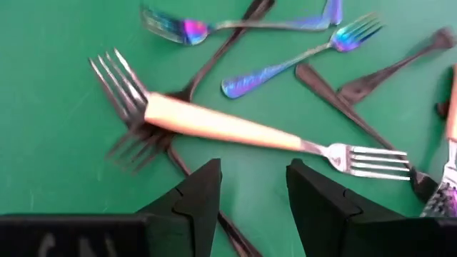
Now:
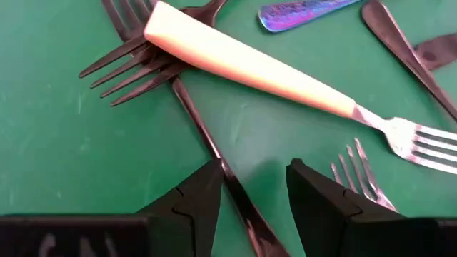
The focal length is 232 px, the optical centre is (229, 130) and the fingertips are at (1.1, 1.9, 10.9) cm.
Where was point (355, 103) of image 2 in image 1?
[300, 139]
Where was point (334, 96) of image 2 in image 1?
[285, 137]
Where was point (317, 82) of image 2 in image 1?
[271, 129]
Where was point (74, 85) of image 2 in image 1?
[93, 163]
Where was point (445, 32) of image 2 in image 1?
[360, 75]
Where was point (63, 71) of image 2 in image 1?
[82, 155]
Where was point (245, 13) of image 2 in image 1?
[213, 88]
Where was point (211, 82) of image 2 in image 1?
[194, 144]
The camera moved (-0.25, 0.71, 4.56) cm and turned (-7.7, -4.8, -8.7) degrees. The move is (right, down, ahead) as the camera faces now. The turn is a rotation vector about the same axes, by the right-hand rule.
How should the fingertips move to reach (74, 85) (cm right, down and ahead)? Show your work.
In image 1: (93, 163)
Lens distortion: small
With the camera's turn undone = (93, 163) rotated by (7.7, 4.8, 8.7) degrees = (117, 112)
Parallax in x = 117 − 74 = 43 px
Pixels from centre = 117 − 229 = -112 px
Depth = (focal length × move right − pixels from centre × move ahead) / parallax = (232 × (-0.25) − (-112) × 4.56) / 43 = (-58 − (-510.72)) / 43 = 452.72 / 43 = 10.5 cm
Right of the camera = (x − centre x) × depth / focal length = (74 − 229) × 10.5 / 232 = -7.0 cm
Down from the camera = (y − centre y) × depth / focal length = (85 − 130) × 10.5 / 232 = -2.0 cm
Offset = (right, down, depth) − fingertips = (-7.0, -2.0, 10.5) − (1.1, 1.9, 10.9) = (-8.1, -3.9, -0.4) cm
If I closed now, would that point be between the fingertips? no
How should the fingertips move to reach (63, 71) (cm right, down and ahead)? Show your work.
In image 1: (82, 155)
Lens distortion: small
With the camera's turn undone = (82, 155) rotated by (7.7, 4.8, 8.7) degrees = (108, 103)
Parallax in x = 108 − 63 = 45 px
Pixels from centre = 108 − 229 = -121 px
Depth = (focal length × move right − pixels from centre × move ahead) / parallax = (232 × (-0.25) − (-121) × 4.56) / 45 = (-58 − (-551.76)) / 45 = 493.76 / 45 = 11.0 cm
Right of the camera = (x − centre x) × depth / focal length = (63 − 229) × 11.0 / 232 = -7.9 cm
Down from the camera = (y − centre y) × depth / focal length = (71 − 130) × 11.0 / 232 = -2.8 cm
Offset = (right, down, depth) − fingertips = (-7.9, -2.8, 11.0) − (1.1, 1.9, 10.9) = (-9.0, -4.7, 0.1) cm
If I closed now, would that point be between the fingertips? no
